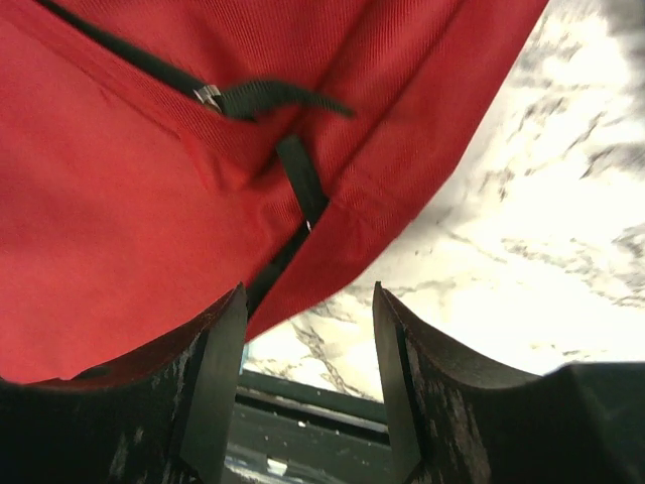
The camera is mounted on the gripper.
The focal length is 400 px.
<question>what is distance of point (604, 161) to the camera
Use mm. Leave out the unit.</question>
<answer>165</answer>
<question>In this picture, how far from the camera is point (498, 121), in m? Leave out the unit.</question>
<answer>0.172</answer>
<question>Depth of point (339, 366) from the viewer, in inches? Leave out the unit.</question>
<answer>9.8</answer>
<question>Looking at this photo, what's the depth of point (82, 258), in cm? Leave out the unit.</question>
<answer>20.4</answer>
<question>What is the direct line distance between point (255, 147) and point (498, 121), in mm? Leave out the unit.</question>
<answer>107</answer>
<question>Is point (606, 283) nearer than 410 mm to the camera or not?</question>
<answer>yep</answer>
